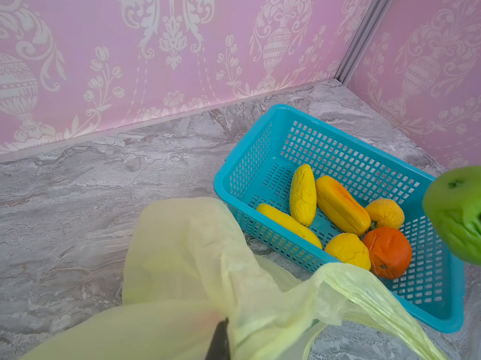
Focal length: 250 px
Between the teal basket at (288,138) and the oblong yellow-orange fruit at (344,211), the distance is 17.6 centimetres.
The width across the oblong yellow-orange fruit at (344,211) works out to 5.6 centimetres.
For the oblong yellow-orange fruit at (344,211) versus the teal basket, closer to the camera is the oblong yellow-orange fruit.
